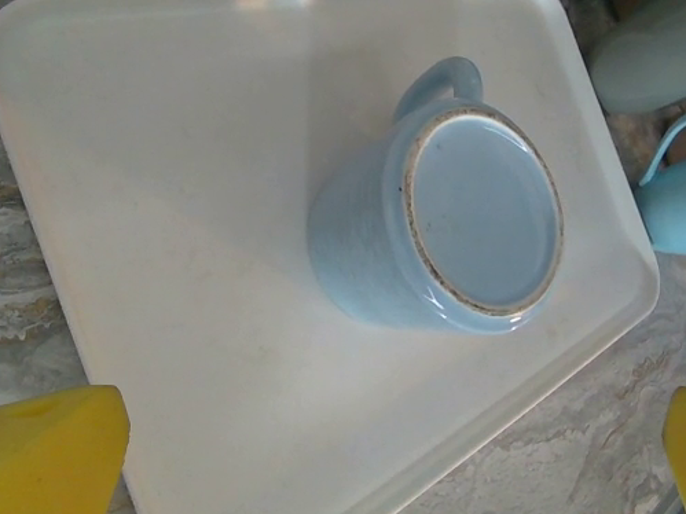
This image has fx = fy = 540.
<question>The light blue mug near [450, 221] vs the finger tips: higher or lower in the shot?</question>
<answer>Higher</answer>
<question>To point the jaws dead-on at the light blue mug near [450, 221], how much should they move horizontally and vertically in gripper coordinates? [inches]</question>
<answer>0.9in right, 1.0in down</answer>
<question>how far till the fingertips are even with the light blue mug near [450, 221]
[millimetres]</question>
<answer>Roughly 127mm</answer>
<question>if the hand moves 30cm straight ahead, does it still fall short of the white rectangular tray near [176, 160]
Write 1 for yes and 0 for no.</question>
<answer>0</answer>
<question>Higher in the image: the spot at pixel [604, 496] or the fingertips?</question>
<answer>The fingertips</answer>
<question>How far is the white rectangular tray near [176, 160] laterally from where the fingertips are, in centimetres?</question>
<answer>9.9cm left</answer>
